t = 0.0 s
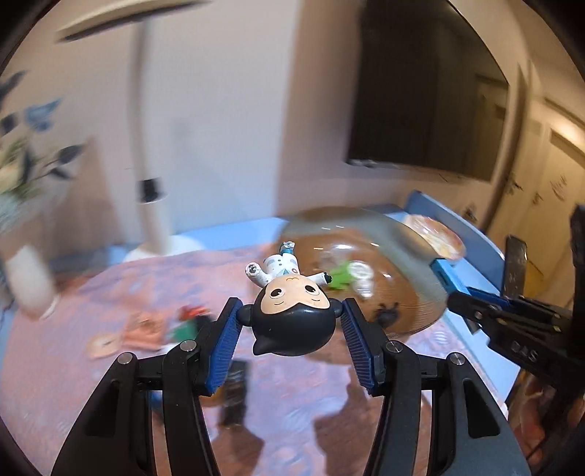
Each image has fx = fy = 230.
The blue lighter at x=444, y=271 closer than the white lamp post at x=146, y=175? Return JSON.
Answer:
{"estimate": true}
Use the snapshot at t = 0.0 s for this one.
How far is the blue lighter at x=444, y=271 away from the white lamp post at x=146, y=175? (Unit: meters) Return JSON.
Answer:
{"estimate_m": 0.377}
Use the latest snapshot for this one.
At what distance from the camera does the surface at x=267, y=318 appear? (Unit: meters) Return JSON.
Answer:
{"estimate_m": 0.096}
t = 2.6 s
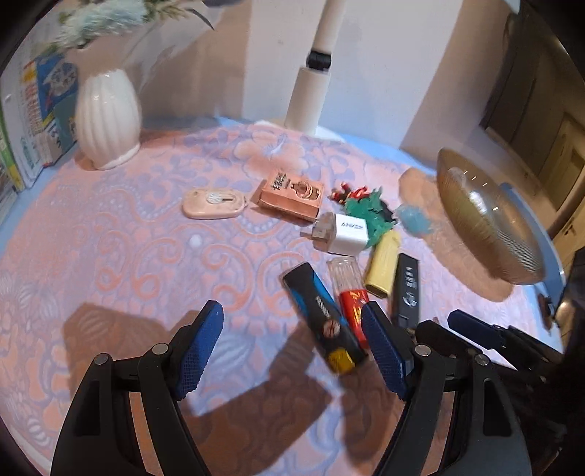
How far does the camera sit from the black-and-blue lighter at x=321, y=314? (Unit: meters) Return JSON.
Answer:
{"estimate_m": 0.139}
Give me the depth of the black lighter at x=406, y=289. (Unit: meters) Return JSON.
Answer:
{"estimate_m": 0.167}
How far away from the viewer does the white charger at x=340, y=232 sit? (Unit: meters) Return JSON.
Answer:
{"estimate_m": 0.172}
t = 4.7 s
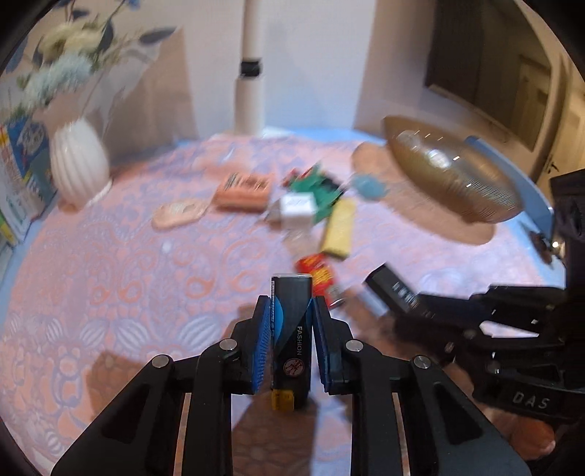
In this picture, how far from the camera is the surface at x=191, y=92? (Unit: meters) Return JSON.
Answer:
{"estimate_m": 0.309}
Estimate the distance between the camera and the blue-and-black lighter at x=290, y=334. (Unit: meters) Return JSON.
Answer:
{"estimate_m": 0.108}
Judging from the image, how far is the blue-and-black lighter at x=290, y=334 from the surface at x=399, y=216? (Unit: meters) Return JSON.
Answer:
{"estimate_m": 0.196}
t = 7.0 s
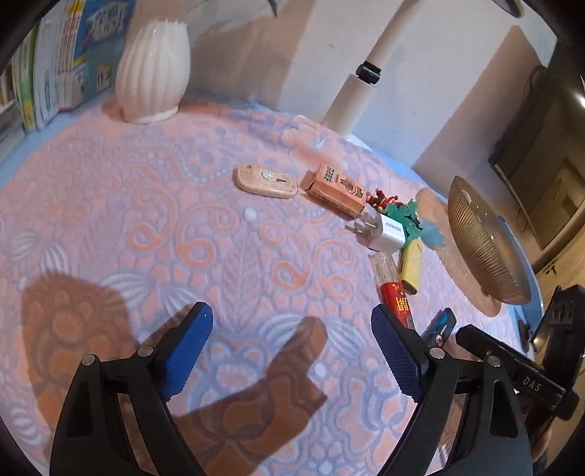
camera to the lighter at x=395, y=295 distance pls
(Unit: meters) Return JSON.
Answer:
{"estimate_m": 0.161}
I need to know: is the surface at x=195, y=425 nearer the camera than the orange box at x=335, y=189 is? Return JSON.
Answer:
{"estimate": true}
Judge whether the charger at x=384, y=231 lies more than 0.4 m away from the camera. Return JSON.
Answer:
{"estimate": false}
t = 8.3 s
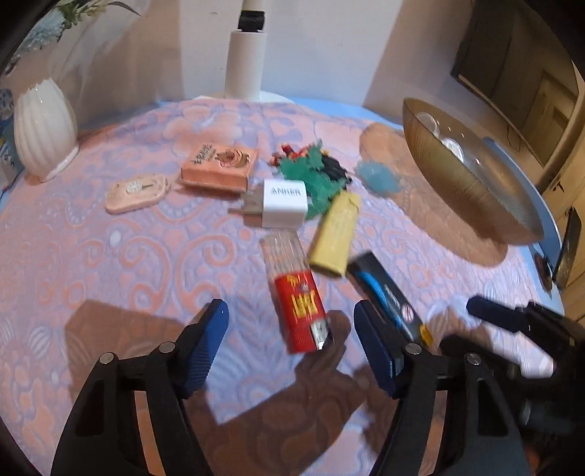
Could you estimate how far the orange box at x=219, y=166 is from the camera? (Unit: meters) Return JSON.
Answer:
{"estimate_m": 0.155}
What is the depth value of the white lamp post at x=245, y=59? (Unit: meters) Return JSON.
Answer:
{"estimate_m": 0.196}
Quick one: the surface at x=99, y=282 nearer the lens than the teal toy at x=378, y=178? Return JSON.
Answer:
{"estimate": true}
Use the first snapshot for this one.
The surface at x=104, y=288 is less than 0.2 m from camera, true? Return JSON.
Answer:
{"estimate": false}
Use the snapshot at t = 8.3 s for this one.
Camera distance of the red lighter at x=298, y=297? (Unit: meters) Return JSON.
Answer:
{"estimate_m": 0.119}
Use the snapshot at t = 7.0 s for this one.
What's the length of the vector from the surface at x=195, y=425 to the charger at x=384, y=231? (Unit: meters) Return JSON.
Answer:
{"estimate_m": 0.192}
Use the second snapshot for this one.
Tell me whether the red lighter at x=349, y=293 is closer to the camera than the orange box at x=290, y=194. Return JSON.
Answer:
{"estimate": true}
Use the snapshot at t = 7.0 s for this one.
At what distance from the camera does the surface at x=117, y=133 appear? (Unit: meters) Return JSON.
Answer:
{"estimate_m": 0.159}
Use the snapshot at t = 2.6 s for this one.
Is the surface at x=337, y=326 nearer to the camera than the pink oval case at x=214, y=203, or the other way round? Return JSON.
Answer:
{"estimate": "surface at x=337, y=326"}
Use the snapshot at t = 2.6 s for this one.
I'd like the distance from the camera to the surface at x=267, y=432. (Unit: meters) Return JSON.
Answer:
{"estimate_m": 0.096}
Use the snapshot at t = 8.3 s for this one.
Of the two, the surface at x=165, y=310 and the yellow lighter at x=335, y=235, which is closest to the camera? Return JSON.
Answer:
{"estimate": "surface at x=165, y=310"}
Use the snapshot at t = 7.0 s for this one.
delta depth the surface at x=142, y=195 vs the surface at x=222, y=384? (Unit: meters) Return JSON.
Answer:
{"estimate_m": 0.043}
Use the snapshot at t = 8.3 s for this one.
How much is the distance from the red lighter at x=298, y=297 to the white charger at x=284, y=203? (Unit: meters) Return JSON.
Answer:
{"estimate_m": 0.057}
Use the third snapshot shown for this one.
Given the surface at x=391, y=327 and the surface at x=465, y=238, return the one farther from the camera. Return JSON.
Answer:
{"estimate": "surface at x=465, y=238"}
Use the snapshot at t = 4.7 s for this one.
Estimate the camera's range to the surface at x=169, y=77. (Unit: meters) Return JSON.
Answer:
{"estimate_m": 0.270}
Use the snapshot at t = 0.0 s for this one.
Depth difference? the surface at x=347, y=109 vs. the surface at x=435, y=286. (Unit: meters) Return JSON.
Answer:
{"estimate_m": 0.118}
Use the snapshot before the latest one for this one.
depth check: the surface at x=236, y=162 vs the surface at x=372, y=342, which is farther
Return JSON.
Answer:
{"estimate": "surface at x=236, y=162"}
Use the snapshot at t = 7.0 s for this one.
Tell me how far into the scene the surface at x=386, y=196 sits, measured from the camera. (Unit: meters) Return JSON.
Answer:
{"estimate_m": 0.269}
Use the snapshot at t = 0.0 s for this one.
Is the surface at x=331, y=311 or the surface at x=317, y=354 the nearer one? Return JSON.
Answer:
{"estimate": "surface at x=331, y=311"}
